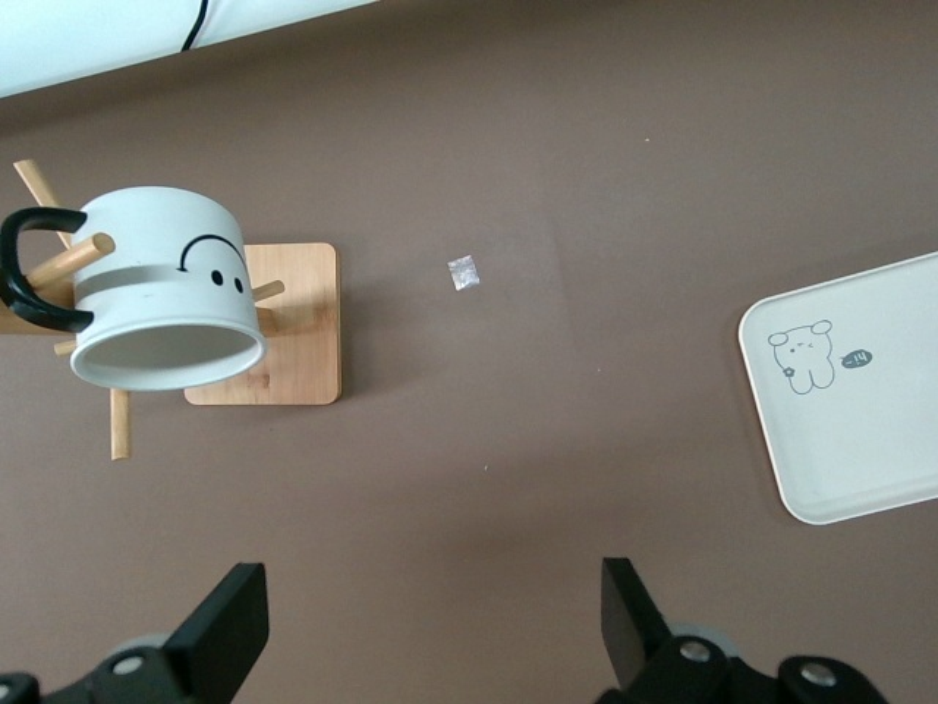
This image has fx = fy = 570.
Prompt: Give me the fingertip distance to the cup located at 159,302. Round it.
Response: 8 inches

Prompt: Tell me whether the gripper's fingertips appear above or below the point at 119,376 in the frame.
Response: below

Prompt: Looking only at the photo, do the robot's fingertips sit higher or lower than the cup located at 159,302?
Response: lower

